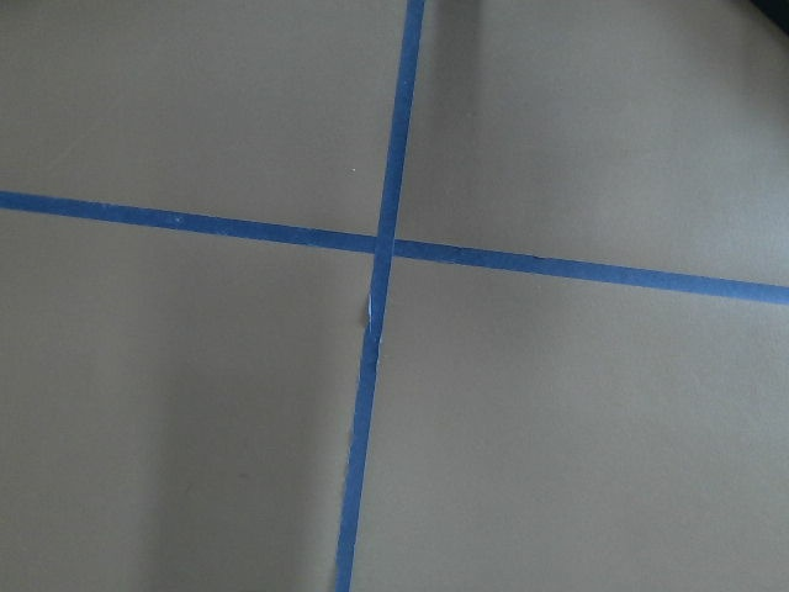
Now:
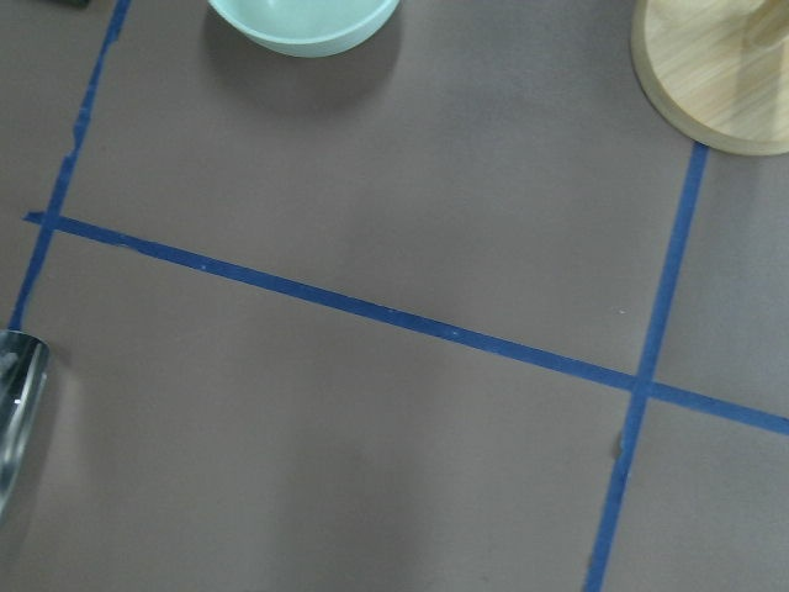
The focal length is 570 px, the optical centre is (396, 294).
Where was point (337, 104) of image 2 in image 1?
out of view
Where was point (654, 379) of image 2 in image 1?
[396, 236]
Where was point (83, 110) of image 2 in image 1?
out of view
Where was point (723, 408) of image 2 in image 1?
[470, 256]
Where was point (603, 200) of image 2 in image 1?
[320, 50]
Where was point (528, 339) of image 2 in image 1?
[258, 214]
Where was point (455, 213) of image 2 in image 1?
[161, 87]
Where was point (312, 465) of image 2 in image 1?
[43, 387]
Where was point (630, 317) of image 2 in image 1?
[364, 174]
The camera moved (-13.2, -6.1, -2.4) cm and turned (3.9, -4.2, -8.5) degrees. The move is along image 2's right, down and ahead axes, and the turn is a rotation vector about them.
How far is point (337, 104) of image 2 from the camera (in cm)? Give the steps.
Match in image 1: out of view, so can't triangulate
Estimated depth ≈ 38.2 cm
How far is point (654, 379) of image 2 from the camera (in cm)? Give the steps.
Match in image 1: (396, 236)
Lens distortion: small
With the camera's turn undone = (396, 236) rotated by (-3.9, 4.2, 8.5) degrees = (443, 278)
Parallax in x = 443 − 654 = -211 px
Pixels from centre = 443 − 396 = 47 px
Depth = (focal length × move right − pixels from centre × move ahead) ÷ parallax = (570 × (-13.2) − 47 × (-2.4)) ÷ (-211) = (-7524 − (-112.8)) ÷ (-211) = -7411.2 ÷ (-211) = 35.1 cm
